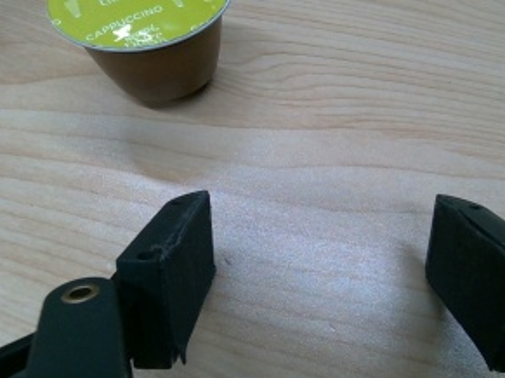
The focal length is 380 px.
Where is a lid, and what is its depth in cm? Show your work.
Location: (108, 25)
Edges: (54, 26), (209, 26)
Apparent size = 209 - 54 = 155 px
Physical size: about 4.3 cm
Distance from the camera = focal length * physical size / apparent size = 380 * 4.3 / 155 = 10.5 cm
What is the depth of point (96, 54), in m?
0.104
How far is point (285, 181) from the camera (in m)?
0.121
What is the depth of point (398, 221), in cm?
11.5
